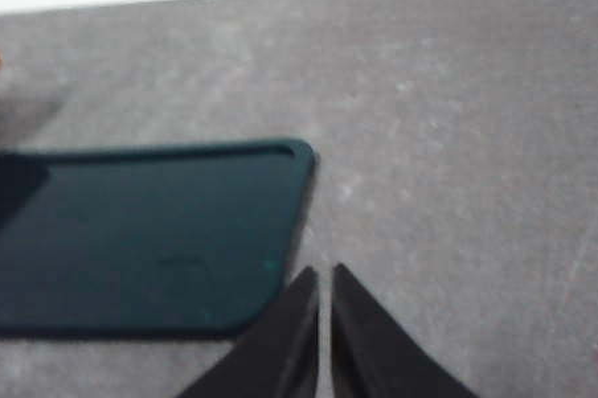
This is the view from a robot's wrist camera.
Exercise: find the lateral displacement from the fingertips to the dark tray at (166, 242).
8.9 cm left

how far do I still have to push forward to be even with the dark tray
19.1 cm

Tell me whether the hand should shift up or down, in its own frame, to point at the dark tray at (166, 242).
down

